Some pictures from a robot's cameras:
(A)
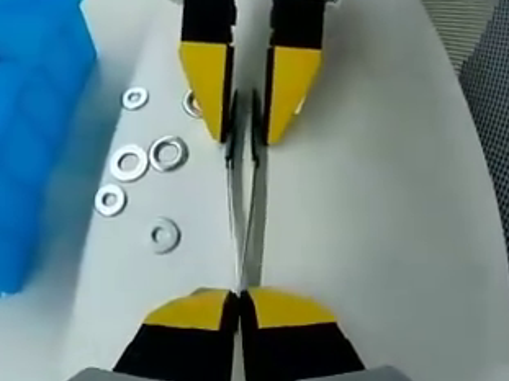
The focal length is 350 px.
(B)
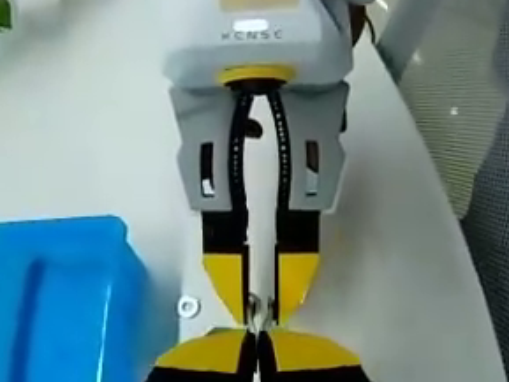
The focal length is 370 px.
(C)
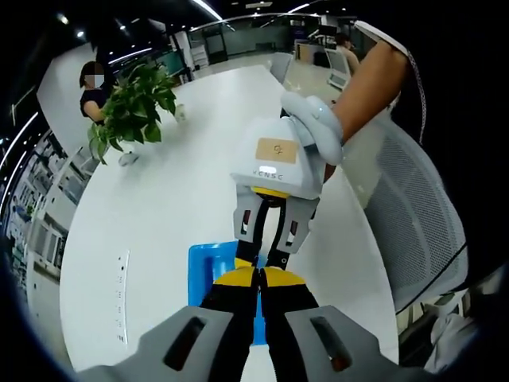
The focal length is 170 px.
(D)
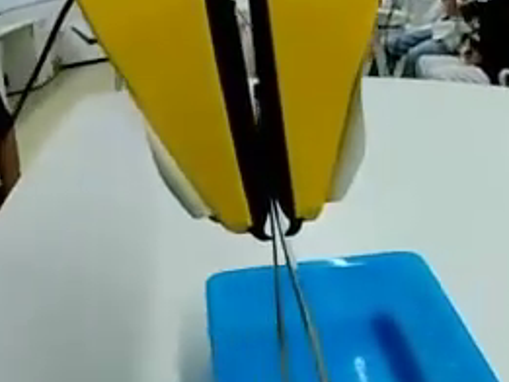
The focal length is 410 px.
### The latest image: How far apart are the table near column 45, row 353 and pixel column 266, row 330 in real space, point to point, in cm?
Just about 14.6 centimeters.

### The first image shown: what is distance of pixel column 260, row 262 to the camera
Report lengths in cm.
Depth: 14.2 centimeters.

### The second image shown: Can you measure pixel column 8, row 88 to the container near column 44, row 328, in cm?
It's about 39.6 centimeters.

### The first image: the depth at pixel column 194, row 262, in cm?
Estimated at 14.2 centimeters.

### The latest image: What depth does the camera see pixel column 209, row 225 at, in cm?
Pixel column 209, row 225 sits about 34.5 centimeters away.

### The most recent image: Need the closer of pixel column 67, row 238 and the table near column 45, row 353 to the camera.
The table near column 45, row 353 sits closer.

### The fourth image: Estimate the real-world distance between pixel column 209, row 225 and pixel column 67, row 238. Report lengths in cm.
Approximately 12.8 centimeters.

